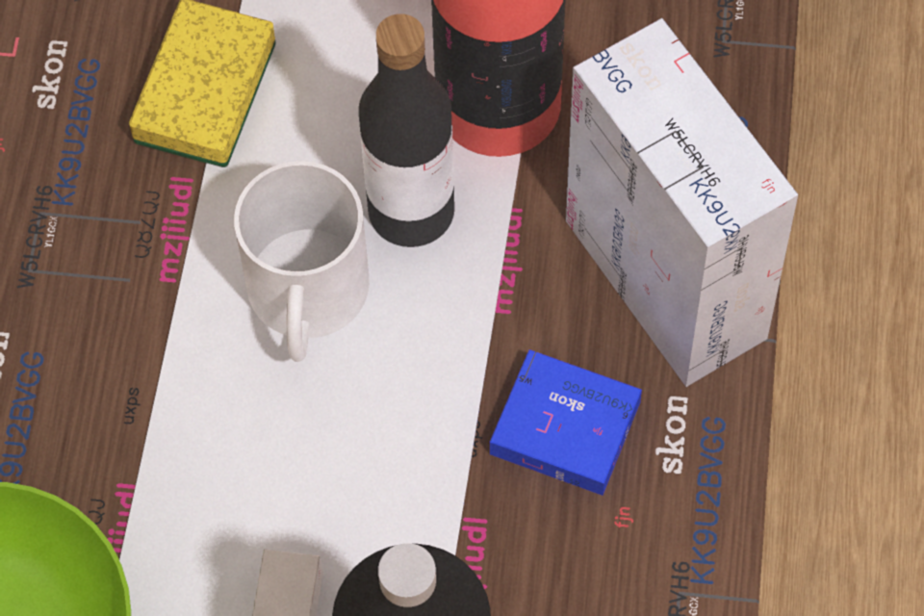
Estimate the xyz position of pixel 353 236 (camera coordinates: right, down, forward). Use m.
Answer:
(-0.073, -0.048, 1.826)

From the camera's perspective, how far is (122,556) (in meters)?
1.759

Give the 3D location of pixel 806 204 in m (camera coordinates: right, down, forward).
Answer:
(0.331, -0.100, 2.607)

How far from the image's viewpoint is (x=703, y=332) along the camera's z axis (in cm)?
173.8

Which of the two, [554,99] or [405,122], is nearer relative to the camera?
[405,122]

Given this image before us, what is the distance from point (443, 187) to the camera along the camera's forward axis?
1.796m

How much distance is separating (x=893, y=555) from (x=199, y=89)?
89.7 cm

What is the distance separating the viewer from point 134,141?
6.188ft

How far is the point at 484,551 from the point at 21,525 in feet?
0.979

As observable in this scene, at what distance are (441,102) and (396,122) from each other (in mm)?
34

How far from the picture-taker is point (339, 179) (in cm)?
176.8

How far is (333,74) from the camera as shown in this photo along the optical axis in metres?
1.911

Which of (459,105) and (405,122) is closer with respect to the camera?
(405,122)

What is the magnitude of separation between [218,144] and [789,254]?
874 mm

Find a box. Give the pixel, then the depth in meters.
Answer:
[565,422], 1.773 meters

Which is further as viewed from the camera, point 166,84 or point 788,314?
point 788,314

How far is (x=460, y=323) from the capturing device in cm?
182.7

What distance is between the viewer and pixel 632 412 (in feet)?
5.832

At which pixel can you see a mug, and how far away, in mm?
(302,238), 1852 mm
